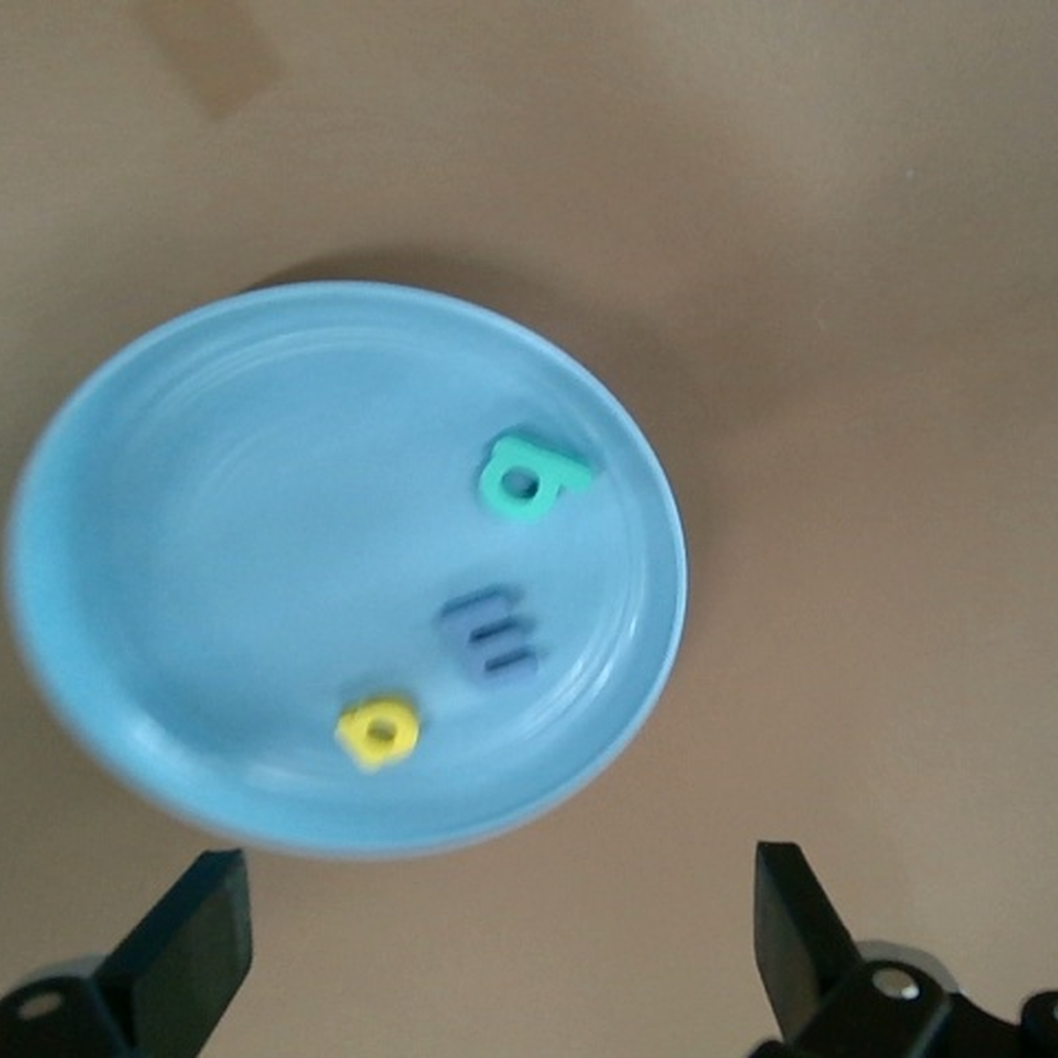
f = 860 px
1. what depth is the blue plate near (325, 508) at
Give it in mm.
About 264 millimetres.
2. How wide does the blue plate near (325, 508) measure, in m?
About 0.195 metres.
